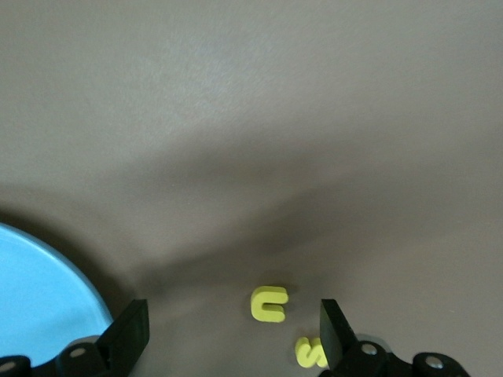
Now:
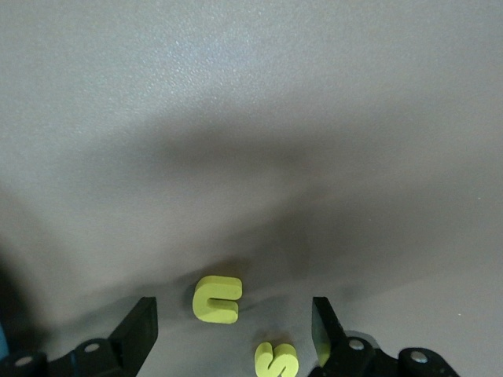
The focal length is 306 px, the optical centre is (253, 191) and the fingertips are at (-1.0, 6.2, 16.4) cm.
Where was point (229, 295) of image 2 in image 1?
[278, 300]
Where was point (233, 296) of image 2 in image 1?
[281, 301]
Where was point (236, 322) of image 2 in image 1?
[283, 321]
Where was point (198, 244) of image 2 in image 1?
[248, 260]
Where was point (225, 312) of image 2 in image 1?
[275, 313]
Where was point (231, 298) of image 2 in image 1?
[280, 302]
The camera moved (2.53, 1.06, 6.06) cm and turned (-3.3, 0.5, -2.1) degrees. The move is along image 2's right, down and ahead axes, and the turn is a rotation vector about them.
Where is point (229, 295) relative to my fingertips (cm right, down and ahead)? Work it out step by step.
Match in image 1: (278, 300)
Lens distortion: small
Corrected for the turn = (278, 300) rotated by (3.3, -0.5, 2.1) degrees = (271, 281)
Disparity in x = 271 - 229 = 42 px
Pixels from centre = 271 - 253 = 18 px
Depth = (focal length × move right - pixels from centre × move ahead) / disparity = (306 × 2.53 - 18 × 6.06) / 42 = (774.18 - 109.08) / 42 = 665.1 / 42 = 15.8 cm
Right of the camera = (x - centre x) × depth / focal length = (229 - 253) × 15.8 / 306 = -1.2 cm
Down from the camera = (y - centre y) × depth / focal length = (295 - 191) × 15.8 / 306 = 5.4 cm
From the fingertips = (right, down, depth) - fingertips = (-1.2, 5.4, 15.8) - (-1.0, 6.2, 16.4) = (-0.2, -0.8, -0.6) cm
If I closed now, would that point be between the fingertips? yes
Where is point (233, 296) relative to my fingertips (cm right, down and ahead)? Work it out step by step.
Match in image 1: (281, 301)
Lens distortion: small
Corrected for the turn = (281, 301) rotated by (3.3, -0.5, 2.1) degrees = (274, 282)
Disparity in x = 274 - 233 = 41 px
Pixels from centre = 274 - 253 = 21 px
Depth = (focal length × move right - pixels from centre × move ahead) / disparity = (306 × 2.53 - 21 × 6.06) / 41 = (774.18 - 127.26) / 41 = 646.92 / 41 = 15.8 cm
Right of the camera = (x - centre x) × depth / focal length = (233 - 253) × 15.8 / 306 = -1.0 cm
Down from the camera = (y - centre y) × depth / focal length = (296 - 191) × 15.8 / 306 = 5.4 cm
From the fingertips = (right, down, depth) - fingertips = (-1.0, 5.4, 15.8) - (-1.0, 6.2, 16.4) = (0.0, -0.8, -0.6) cm
If I closed now, would that point be between the fingertips? yes
